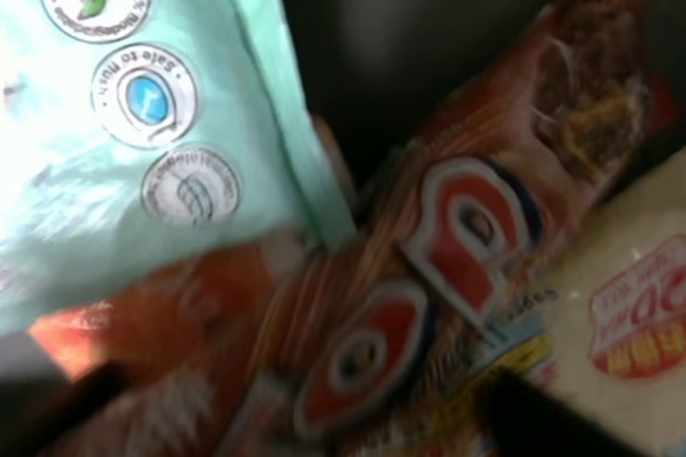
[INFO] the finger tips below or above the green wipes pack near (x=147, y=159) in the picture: below
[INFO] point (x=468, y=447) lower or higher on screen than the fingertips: lower
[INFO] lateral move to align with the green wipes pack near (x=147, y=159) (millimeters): 21 left
